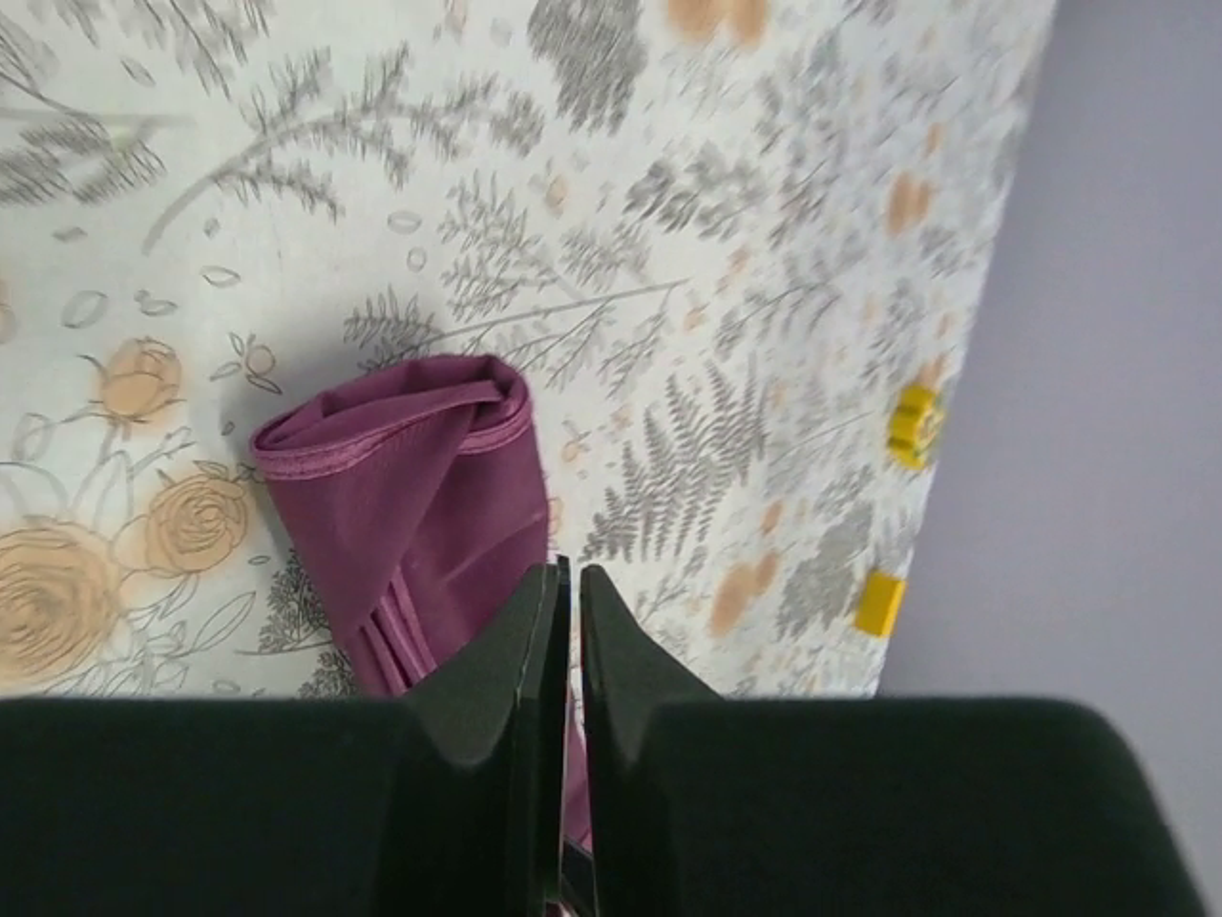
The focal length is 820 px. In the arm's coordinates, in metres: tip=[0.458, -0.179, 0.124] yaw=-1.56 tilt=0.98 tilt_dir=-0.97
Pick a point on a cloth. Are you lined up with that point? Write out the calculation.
Cloth: pixel (400, 467)
Spot straight below the gripper: (298, 458)
Error right in the picture ≈ 0.024 m
Error up in the picture ≈ -0.008 m
Picture right, in the arm's axes = (cos(yaw), sin(yaw)) = (cos(-1.56), sin(-1.56)) = (0.011, -1.000)
Picture up, in the arm's axes = (-sin(yaw), cos(yaw)) = (1.000, 0.011)
Move = error right * picture right + error up * picture up = 0.024 * (0.011, -1.000) + (-0.008) * (1.000, 0.011) = (-0.008, -0.024) m
Target = tip + move = (0.458, -0.179) + (-0.008, -0.024) = (0.450, -0.203) m
Length of the move = sqrt((-0.008)^2 + (-0.024)^2) = 0.025 m
Lined up (within 0.02 m)? 0.025 >= 0.02, so no
